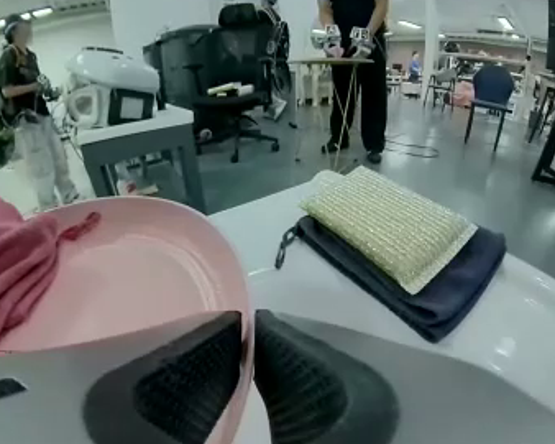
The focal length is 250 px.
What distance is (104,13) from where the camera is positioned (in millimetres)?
2772

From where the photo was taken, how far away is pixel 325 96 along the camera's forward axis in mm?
4037

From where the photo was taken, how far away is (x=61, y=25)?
238.2 cm

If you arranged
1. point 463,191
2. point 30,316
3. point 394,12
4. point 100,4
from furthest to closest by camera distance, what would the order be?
1. point 394,12
2. point 100,4
3. point 463,191
4. point 30,316

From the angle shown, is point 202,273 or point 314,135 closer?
point 202,273

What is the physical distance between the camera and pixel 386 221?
19.3 centimetres

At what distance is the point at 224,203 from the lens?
4.256 feet

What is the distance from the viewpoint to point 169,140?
81.0 cm

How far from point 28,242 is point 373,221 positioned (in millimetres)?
277

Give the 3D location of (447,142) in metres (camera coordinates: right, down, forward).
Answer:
(1.695, -0.737, 2.167)

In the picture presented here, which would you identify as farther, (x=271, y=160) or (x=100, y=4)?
(x=100, y=4)

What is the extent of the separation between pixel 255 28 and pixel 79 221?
2.157 metres

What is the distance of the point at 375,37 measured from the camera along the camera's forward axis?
4.011 feet

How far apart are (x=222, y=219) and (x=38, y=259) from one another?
0.557 feet

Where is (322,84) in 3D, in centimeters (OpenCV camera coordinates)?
(81.8, -231.3, 386.1)

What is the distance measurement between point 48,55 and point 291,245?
5.000 metres

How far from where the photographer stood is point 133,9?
1691 mm

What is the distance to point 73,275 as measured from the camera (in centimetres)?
15.4

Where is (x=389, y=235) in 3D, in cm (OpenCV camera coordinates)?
(8.4, 1.1, 18.1)

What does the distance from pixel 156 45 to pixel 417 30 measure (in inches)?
212.15

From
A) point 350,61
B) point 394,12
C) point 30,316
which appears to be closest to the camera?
point 30,316

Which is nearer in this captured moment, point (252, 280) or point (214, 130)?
point (252, 280)

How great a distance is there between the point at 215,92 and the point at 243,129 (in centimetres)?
46.5
